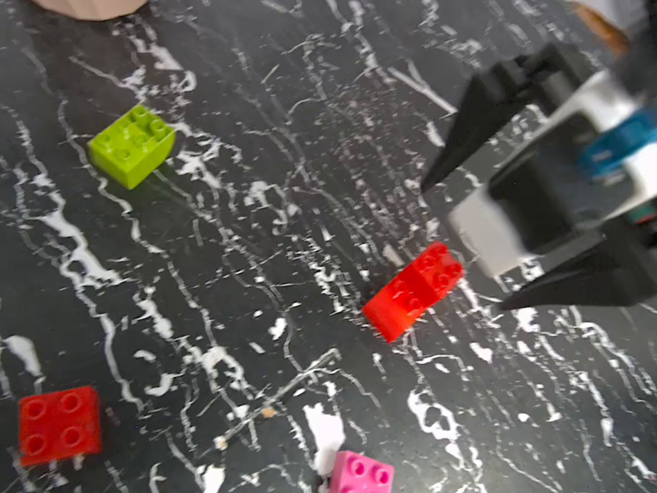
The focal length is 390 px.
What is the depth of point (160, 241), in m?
0.268
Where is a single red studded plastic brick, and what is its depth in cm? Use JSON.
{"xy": [60, 425], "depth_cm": 20.1}
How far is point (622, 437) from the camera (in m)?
0.323
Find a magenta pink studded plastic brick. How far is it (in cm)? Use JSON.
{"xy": [359, 486], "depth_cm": 23.1}
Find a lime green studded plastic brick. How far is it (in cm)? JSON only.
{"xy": [132, 146], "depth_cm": 26.6}
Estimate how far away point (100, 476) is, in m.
0.214
